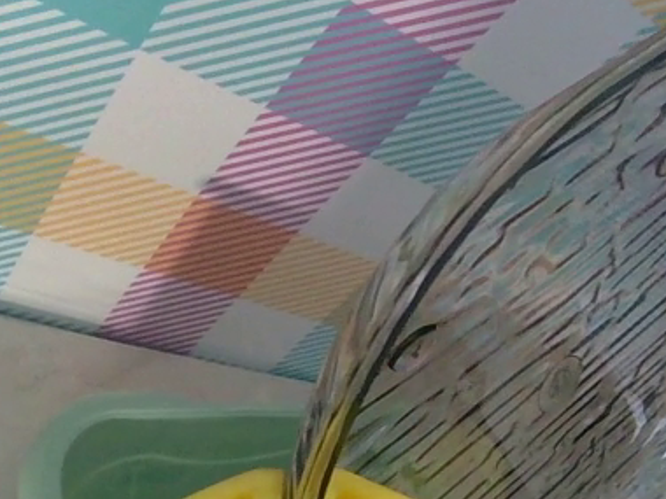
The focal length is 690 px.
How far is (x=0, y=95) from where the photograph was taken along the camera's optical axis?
0.394 meters

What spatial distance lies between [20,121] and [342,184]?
222mm

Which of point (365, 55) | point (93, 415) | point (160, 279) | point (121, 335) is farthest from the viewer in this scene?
point (121, 335)

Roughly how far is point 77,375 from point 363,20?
34.1 centimetres

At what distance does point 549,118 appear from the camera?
7.1 centimetres

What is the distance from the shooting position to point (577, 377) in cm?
13.6

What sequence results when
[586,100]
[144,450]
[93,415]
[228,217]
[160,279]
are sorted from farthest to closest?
[160,279] → [228,217] → [144,450] → [93,415] → [586,100]

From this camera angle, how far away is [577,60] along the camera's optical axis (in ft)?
1.501

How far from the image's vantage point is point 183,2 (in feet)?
1.229

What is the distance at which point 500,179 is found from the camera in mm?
69

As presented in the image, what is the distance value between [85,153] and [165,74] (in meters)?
0.081

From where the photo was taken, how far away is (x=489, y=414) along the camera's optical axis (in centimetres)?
12.3

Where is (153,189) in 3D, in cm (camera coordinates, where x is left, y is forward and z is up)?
(12.6, 47.3, 4.2)

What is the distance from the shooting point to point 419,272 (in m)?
0.066

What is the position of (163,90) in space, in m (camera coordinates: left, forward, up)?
(0.104, 0.414, 0.098)

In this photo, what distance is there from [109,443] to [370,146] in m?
0.265

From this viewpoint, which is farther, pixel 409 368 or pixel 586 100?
pixel 409 368

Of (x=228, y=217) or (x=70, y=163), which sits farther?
(x=228, y=217)

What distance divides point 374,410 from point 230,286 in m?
0.472

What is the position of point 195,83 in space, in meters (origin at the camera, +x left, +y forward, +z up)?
(0.084, 0.415, 0.102)

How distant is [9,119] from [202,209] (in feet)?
0.474

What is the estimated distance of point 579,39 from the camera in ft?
1.462
